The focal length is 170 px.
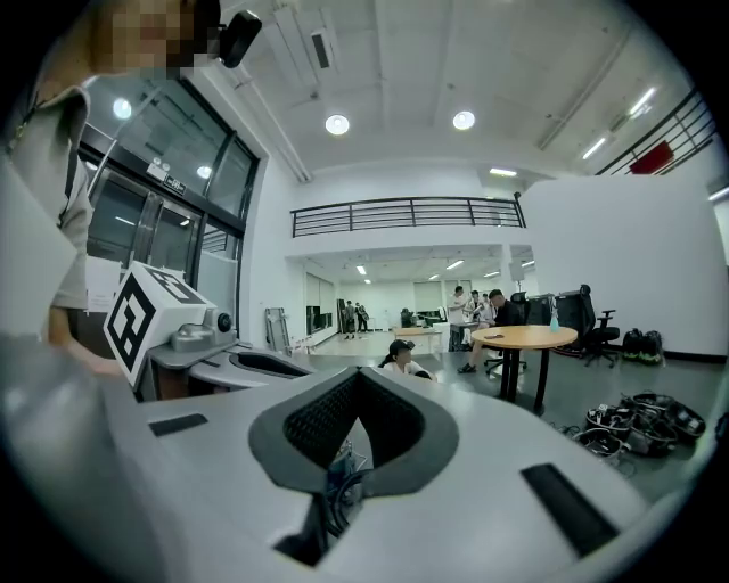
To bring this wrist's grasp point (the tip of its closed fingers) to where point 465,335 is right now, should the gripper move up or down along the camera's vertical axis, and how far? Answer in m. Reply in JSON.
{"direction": "down", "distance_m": 1.139}

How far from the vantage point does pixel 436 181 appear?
393.4cm

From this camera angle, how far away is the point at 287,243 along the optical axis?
4.149m

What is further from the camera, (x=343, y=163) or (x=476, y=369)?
(x=343, y=163)

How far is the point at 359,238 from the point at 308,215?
161.1 cm

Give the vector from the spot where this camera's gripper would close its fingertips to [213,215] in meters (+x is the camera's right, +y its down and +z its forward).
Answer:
(-2.412, -1.191, 2.084)

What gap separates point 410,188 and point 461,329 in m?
3.694

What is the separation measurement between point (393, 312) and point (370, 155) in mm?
5084

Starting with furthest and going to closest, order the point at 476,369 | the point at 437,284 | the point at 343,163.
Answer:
the point at 437,284, the point at 343,163, the point at 476,369

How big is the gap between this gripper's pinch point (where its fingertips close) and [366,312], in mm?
6232

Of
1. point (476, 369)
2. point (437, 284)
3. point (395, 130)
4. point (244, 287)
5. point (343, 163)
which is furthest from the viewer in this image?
point (437, 284)

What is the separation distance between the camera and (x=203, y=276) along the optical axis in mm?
2140

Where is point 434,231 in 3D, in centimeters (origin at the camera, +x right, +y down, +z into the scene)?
(168.0, -122.6, 367.3)

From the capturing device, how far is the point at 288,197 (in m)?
4.150

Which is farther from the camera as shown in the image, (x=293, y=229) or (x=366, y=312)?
(x=366, y=312)

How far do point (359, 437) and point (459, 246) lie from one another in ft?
13.121

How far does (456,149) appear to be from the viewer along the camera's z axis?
3.657 meters

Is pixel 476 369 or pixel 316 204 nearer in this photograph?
pixel 476 369

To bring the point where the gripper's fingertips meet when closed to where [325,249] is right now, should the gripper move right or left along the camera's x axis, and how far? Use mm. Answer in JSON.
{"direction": "left", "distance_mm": 847}

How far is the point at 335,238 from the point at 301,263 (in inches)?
61.42

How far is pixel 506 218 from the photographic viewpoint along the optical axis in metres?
3.563

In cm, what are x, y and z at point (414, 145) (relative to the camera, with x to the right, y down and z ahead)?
(139.7, -370.6, 370.3)

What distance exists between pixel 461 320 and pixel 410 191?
349.6 centimetres

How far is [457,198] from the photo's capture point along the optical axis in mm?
3743

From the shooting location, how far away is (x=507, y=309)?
1.988 metres

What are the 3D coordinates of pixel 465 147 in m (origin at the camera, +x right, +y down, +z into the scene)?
(2.869, -3.801, 3.548)

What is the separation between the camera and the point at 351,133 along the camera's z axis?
346.4 cm
